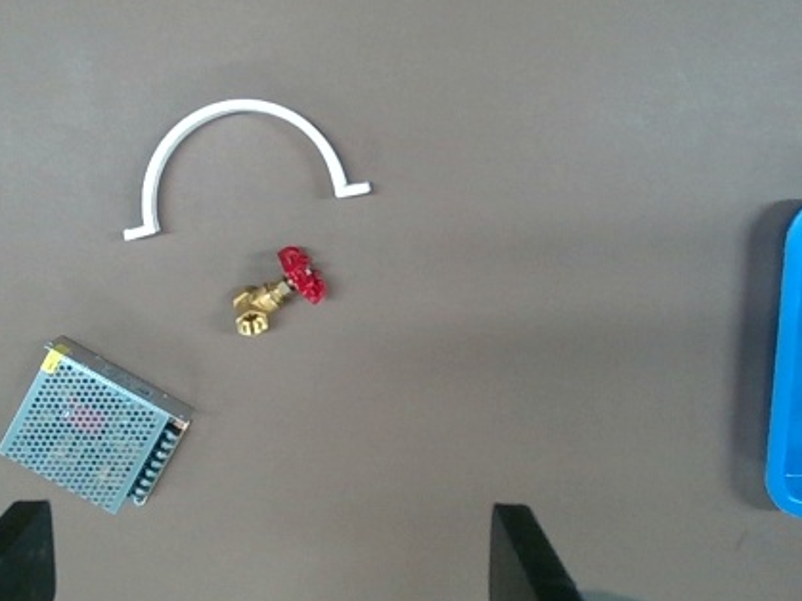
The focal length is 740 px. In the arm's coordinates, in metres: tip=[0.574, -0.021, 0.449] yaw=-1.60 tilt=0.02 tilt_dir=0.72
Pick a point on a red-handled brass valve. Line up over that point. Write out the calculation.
Red-handled brass valve: at (255, 303)
Spot straight below the gripper: (311, 303)
Error right in the image ≈ -0.045 m
Error up in the image ≈ 0.000 m
Image right, in the arm's axes = (cos(yaw), sin(yaw)) = (cos(-1.60), sin(-1.60)) = (-0.029, -1.000)
Image up, in the arm's axes = (-sin(yaw), cos(yaw)) = (1.000, -0.029)
Move = error right * image right + error up * image up = -0.045 * (-0.029, -1.000) + 0.000 * (1.000, -0.029) = (0.001, 0.045) m
Target = tip + move = (0.574, -0.021) + (0.001, 0.045) = (0.575, 0.024) m
Distance to move = sqrt(0.001^2 + 0.045^2) = 0.045 m
Lined up already (within 0.02 m)? 0.045 >= 0.02, so no
